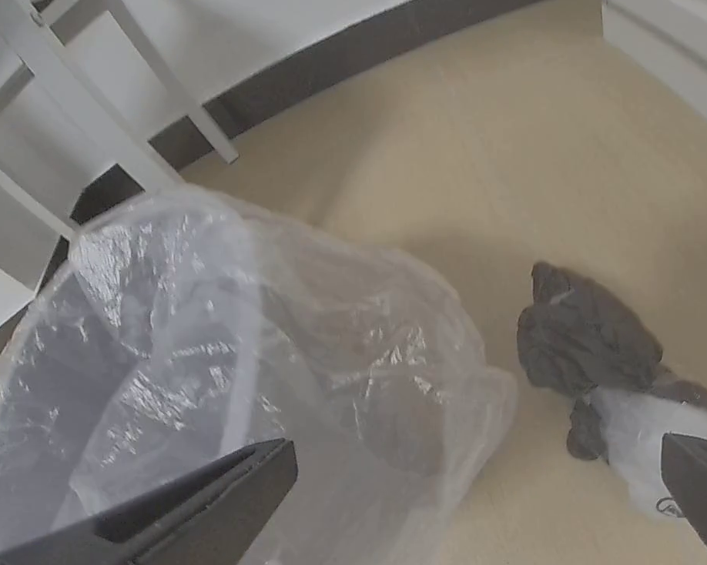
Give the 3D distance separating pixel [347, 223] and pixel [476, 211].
16.5 cm
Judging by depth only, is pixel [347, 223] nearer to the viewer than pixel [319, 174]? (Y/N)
Y
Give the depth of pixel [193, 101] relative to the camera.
64.3 cm
